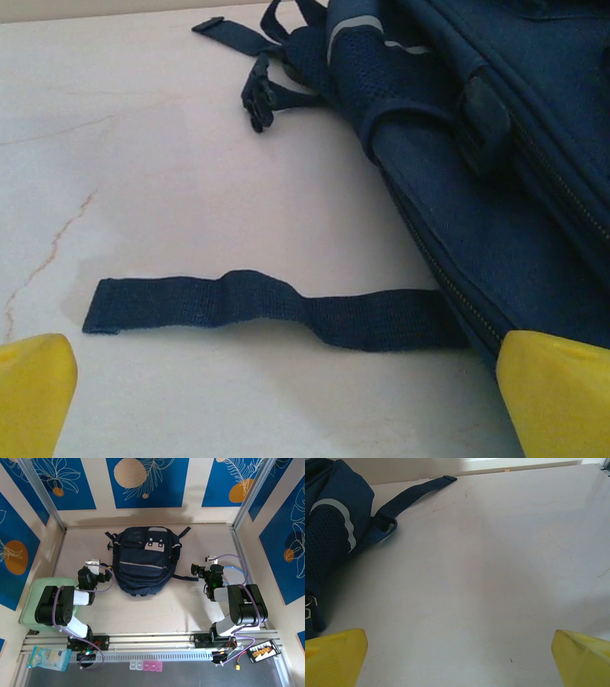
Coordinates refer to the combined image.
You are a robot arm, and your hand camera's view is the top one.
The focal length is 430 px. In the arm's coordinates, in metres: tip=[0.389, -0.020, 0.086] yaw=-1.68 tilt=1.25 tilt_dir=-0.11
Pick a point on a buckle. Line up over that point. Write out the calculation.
Buckle: pixel (257, 101)
Going straight down, the gripper lands at: (287, 445)
Gap right in the image ≈ -0.016 m
Gap up in the image ≈ 0.179 m
Image right, in the arm's axes = (cos(yaw), sin(yaw)) = (cos(-1.68), sin(-1.68)) = (-0.109, -0.994)
Image up, in the arm's axes = (-sin(yaw), cos(yaw)) = (0.994, -0.109)
Move = gap right × image right + gap up × image up = -0.016 × (-0.109, -0.994) + 0.179 × (0.994, -0.109) = (0.180, -0.004) m
Target = tip + move = (0.389, -0.020) + (0.180, -0.004) = (0.569, -0.024) m
Length of the move = √(0.180² + (-0.004)²) = 0.180 m
Lined up to begin with (within 0.02 m)? 0.180 ≥ 0.02, so no
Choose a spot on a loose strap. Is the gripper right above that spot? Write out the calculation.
Loose strap: pixel (257, 306)
Going straight down, the gripper lands at: (287, 445)
Gap right in the image ≈ -0.011 m
Gap up in the image ≈ 0.045 m
Image right, in the arm's axes = (cos(yaw), sin(yaw)) = (cos(-1.68), sin(-1.68)) = (-0.109, -0.994)
Image up, in the arm's axes = (-sin(yaw), cos(yaw)) = (0.994, -0.109)
Move = gap right × image right + gap up × image up = -0.011 × (-0.109, -0.994) + 0.045 × (0.994, -0.109) = (0.046, 0.006) m
Target = tip + move = (0.389, -0.020) + (0.046, 0.006) = (0.435, -0.014) m
Length of the move = √(0.046² + 0.006²) = 0.046 m
Lined up (within 0.02 m)? 0.046 ≥ 0.02, so no
